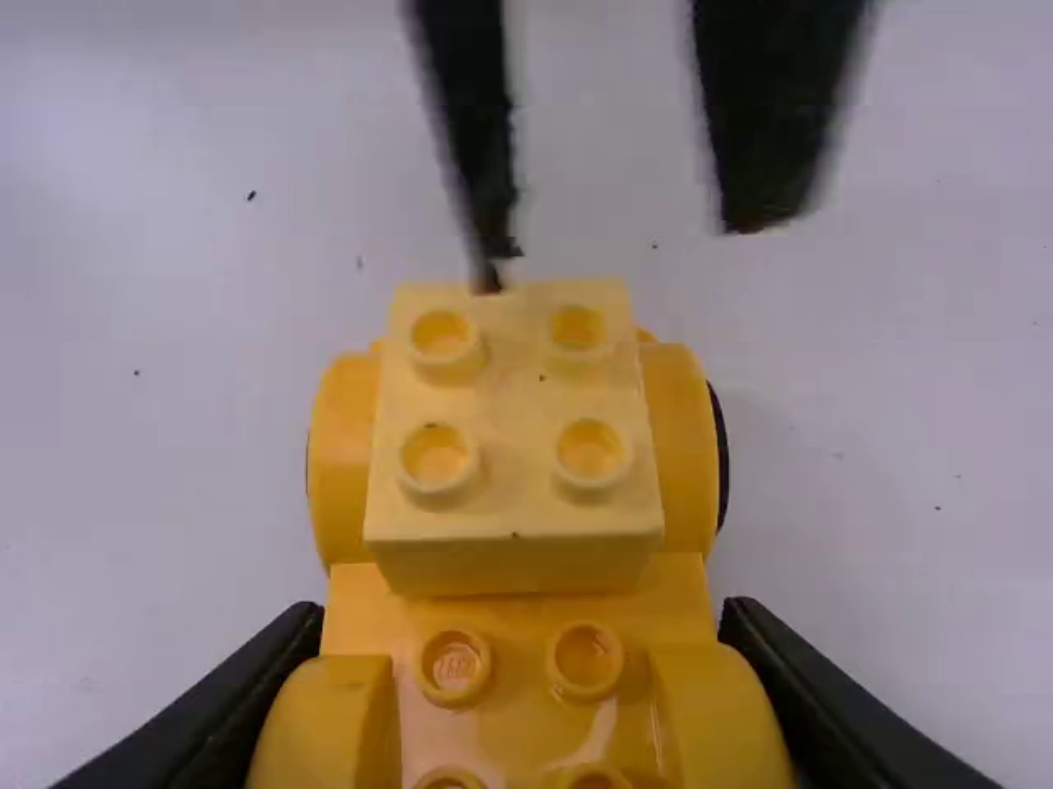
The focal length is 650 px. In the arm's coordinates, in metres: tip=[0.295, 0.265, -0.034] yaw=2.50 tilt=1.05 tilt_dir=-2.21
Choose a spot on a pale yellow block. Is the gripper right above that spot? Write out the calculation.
Pale yellow block: pixel (514, 387)
Spot straight below the gripper: (533, 638)
Gap right in the picture: about -0.001 m
Gap up in the picture: about 0.020 m
Picture right, in the arm's axes = (cos(yaw), sin(yaw)) = (cos(2.50), sin(2.50)) = (-0.801, 0.598)
Picture up, in the arm's axes = (-sin(yaw), cos(yaw)) = (-0.598, -0.801)
Move = gap right * picture right + gap up * picture up = -0.001 * (-0.801, 0.598) + 0.020 * (-0.598, -0.801) = (-0.011, -0.017) m
Goal = tip + move = (0.295, 0.265) + (-0.011, -0.017) = (0.284, 0.248) m
Distance to move = sqrt((-0.011)^2 + (-0.017)^2) = 0.02025 m
Lined up (within 0.02 m)? 0.02025 >= 0.02, so no
